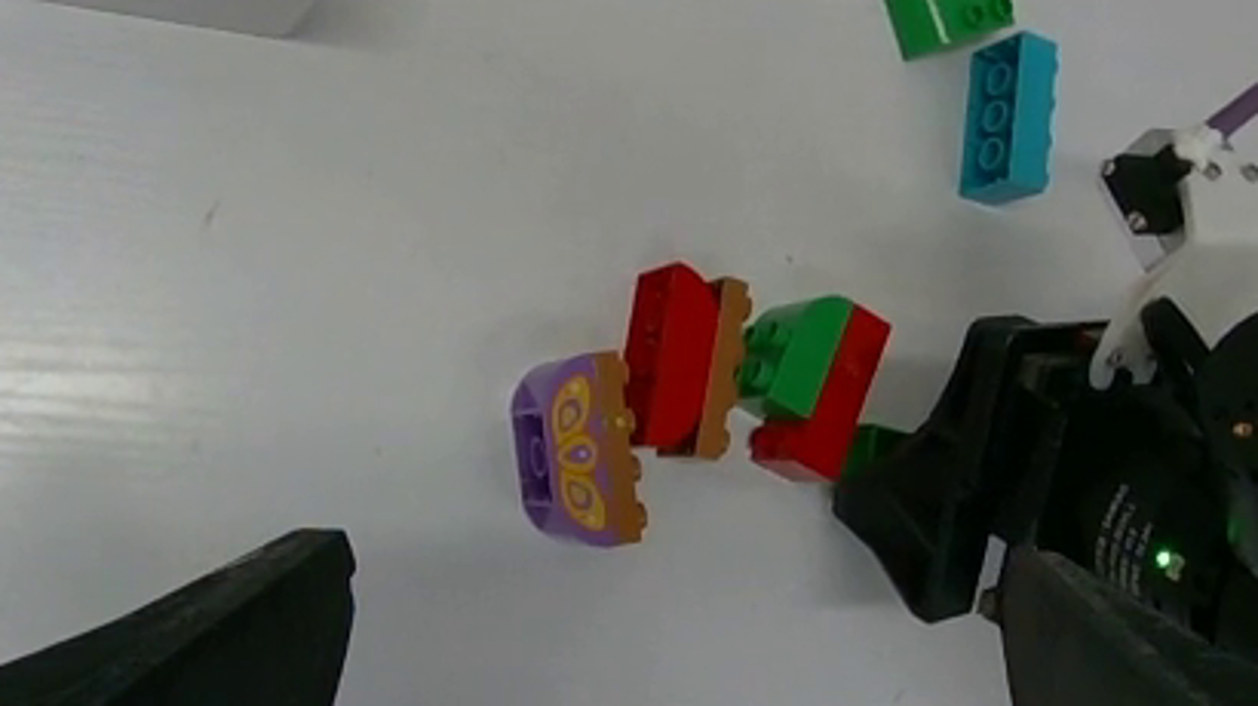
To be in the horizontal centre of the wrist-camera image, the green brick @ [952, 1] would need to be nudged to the left.
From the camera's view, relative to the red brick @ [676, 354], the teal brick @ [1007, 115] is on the right.
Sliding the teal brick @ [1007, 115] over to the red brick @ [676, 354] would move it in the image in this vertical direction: down.
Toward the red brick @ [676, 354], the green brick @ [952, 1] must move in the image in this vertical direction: down.
